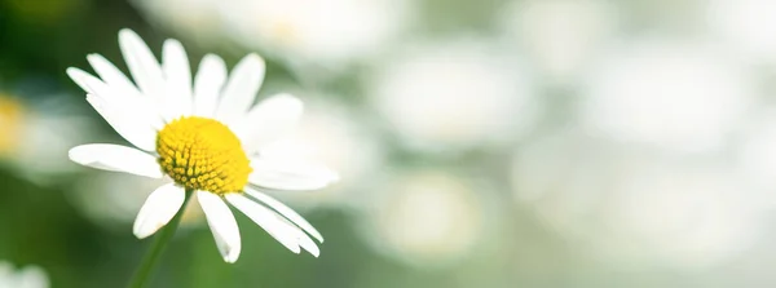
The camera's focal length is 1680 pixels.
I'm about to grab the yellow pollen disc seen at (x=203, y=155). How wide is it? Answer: 1.5 cm
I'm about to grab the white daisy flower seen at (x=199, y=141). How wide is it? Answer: 4.6 cm
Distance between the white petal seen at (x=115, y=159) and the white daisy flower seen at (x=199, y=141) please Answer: 2.5 cm
